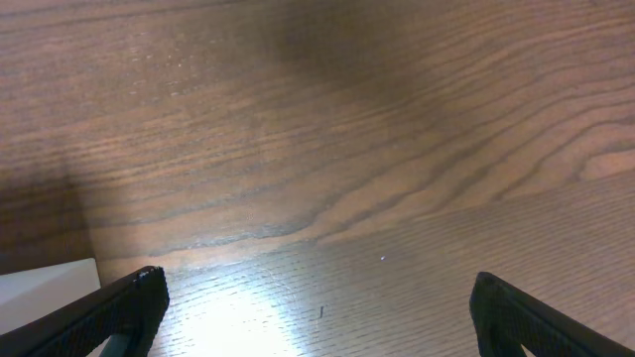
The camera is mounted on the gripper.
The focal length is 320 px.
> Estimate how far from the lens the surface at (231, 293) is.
0.242 m.
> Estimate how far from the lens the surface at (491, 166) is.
0.256 m.
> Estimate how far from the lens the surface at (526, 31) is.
0.255 m.
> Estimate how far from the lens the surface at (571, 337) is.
0.060 m.
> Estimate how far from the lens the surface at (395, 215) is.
0.251 m.
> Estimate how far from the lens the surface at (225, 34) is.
0.235 m.
